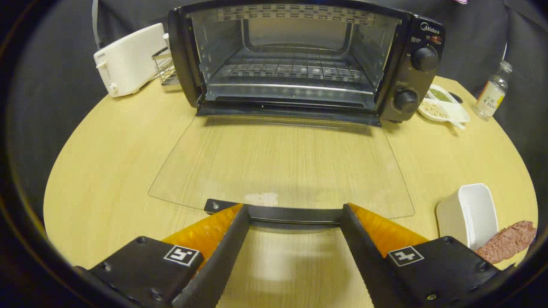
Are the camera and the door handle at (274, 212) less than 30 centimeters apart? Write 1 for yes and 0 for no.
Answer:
1
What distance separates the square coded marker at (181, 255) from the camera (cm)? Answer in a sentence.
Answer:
The depth of the square coded marker at (181, 255) is 7.2 centimeters.
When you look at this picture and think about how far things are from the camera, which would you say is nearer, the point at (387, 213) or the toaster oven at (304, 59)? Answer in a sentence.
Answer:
Weighing the point at (387, 213) against the toaster oven at (304, 59) for camera distance, the nearer is the point at (387, 213).
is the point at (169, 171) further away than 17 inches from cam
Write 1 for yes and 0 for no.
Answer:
0
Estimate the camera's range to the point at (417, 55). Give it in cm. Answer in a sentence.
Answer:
The point at (417, 55) appears at a camera distance of 14.4 centimeters.
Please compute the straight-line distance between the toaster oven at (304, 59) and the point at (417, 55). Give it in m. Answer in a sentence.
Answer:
The real-world distance between the toaster oven at (304, 59) and the point at (417, 55) is approximately 0.255 meters.
